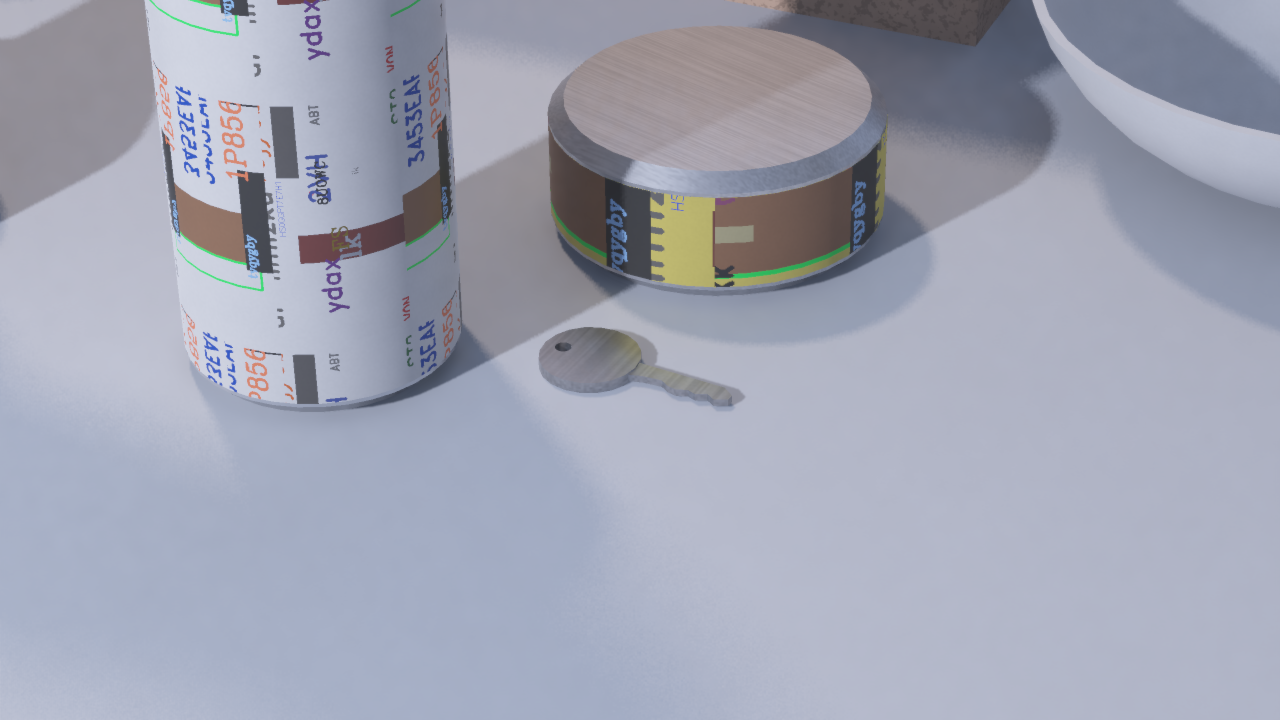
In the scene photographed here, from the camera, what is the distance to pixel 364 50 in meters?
0.62

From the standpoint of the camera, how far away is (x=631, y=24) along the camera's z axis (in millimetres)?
836

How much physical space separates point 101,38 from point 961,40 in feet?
0.81

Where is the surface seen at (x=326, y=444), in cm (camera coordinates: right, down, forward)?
(-7.1, 1.9, 66.1)

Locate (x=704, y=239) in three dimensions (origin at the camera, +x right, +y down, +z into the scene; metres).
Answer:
(0.016, -0.029, 0.699)

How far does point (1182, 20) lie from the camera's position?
2.642ft

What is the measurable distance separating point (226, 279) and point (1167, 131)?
23.0 centimetres

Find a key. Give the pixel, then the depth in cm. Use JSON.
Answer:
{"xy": [613, 366], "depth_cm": 68.1}

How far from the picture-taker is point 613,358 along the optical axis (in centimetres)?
68.4

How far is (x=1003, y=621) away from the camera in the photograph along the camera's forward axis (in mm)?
604

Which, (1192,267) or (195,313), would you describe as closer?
(195,313)

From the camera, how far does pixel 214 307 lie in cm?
66.0

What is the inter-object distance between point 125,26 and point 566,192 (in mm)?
187

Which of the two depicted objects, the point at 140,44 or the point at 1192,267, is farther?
the point at 140,44

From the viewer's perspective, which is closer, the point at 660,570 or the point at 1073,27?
the point at 660,570

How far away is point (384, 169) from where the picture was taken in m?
0.64

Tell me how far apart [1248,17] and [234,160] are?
12.54 inches

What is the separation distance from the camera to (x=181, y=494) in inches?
25.40
